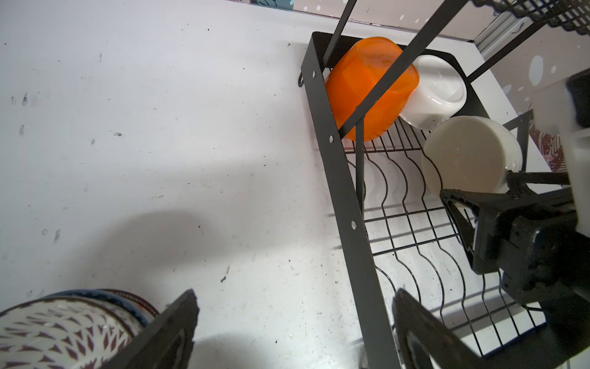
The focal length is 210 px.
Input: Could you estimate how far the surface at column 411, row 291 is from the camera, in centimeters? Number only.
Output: 26.1
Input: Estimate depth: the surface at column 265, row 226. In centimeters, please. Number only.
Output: 24.6
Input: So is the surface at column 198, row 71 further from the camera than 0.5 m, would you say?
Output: No.
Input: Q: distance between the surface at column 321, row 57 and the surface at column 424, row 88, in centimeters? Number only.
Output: 15.8
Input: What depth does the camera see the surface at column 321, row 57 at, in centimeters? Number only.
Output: 29.5
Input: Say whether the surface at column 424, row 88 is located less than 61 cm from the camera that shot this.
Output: Yes.
